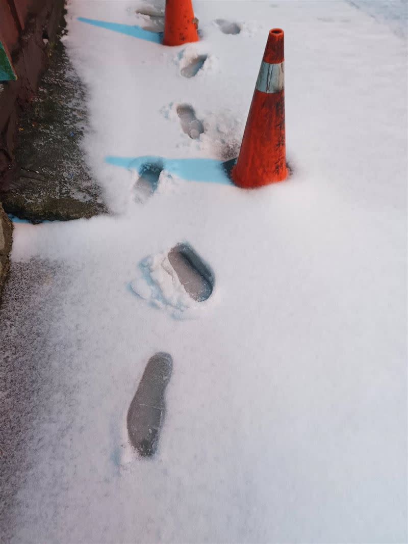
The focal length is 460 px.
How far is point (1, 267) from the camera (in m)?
1.49
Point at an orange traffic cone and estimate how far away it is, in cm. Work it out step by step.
Location: (265, 123)
Endpoints: (256, 186), (278, 28)
Size in pixels = √((278 − 256)² + (186 − 28)²) = 160 px
Physical size ≈ 56.6 cm
Depth = focal length × physical size ÷ size in pixels = 460 × 56.6 ÷ 160 = 162.7 cm
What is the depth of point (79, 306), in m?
1.46
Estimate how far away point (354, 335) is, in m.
1.43
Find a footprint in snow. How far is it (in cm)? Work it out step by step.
Location: (149, 405)
Endpoints: (139, 454), (160, 352)
Size in pixels = √((160 − 139)² + (454 − 352)²) = 104 px
Physical size ≈ 29.4 cm
Depth = focal length × physical size ÷ size in pixels = 460 × 29.4 ÷ 104 = 130.0 cm
